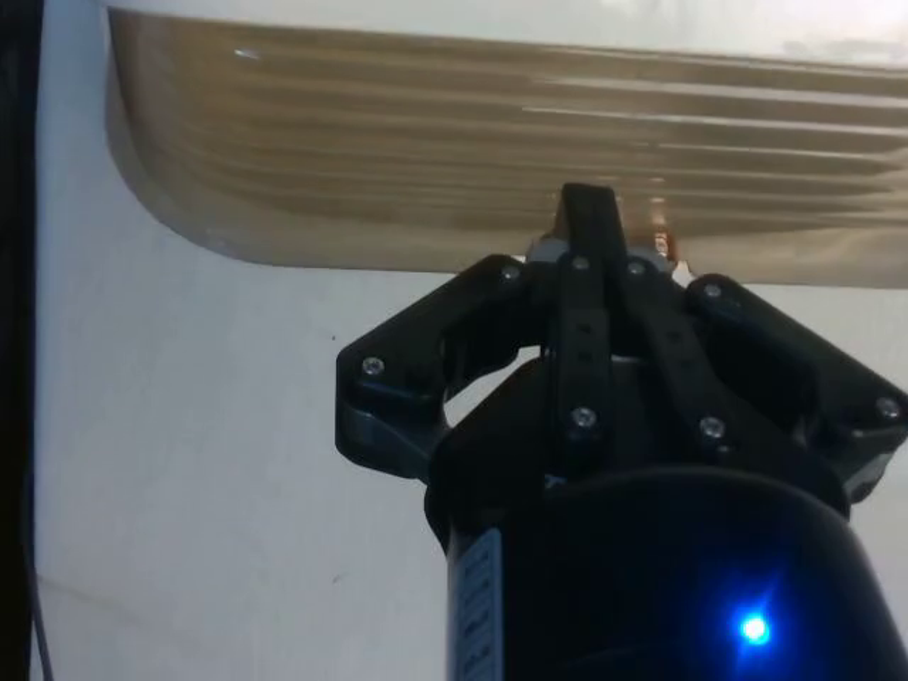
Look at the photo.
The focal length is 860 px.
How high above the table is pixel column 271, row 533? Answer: 0.0 centimetres
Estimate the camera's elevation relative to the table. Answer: 48.5 centimetres
